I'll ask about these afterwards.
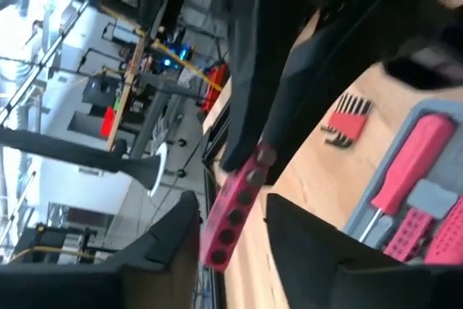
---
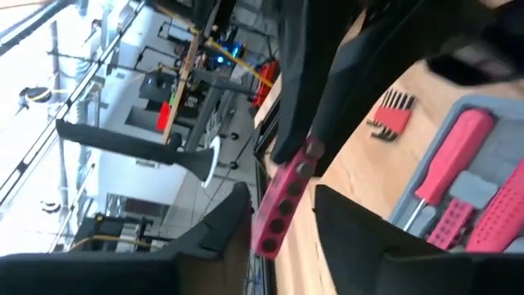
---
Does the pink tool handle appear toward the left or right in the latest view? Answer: right
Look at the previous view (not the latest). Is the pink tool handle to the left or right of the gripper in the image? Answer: right
